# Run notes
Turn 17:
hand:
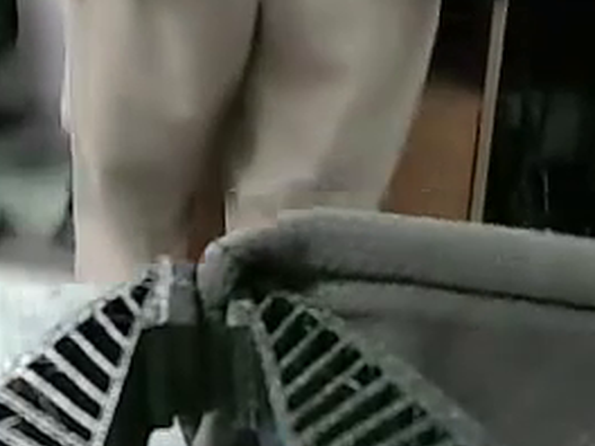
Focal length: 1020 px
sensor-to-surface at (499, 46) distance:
111 cm.
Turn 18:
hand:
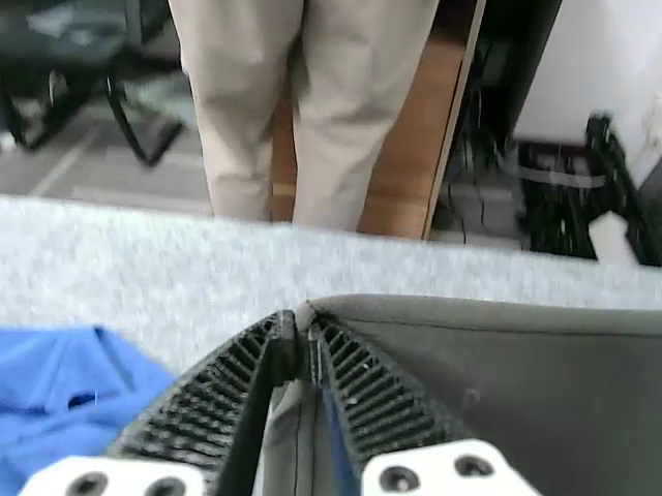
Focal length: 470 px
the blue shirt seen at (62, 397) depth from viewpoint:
28 cm.
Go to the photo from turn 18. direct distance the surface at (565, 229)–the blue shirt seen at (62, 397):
98 cm.
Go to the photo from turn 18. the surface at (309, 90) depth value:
58 cm.
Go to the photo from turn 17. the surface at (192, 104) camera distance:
82 cm.
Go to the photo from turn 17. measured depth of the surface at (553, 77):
153 cm.
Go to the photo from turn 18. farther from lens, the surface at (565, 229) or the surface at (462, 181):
The surface at (462, 181).
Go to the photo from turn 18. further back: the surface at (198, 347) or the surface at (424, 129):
The surface at (424, 129).
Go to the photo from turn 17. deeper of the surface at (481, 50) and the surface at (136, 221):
The surface at (481, 50).
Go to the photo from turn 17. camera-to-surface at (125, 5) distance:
76 cm.
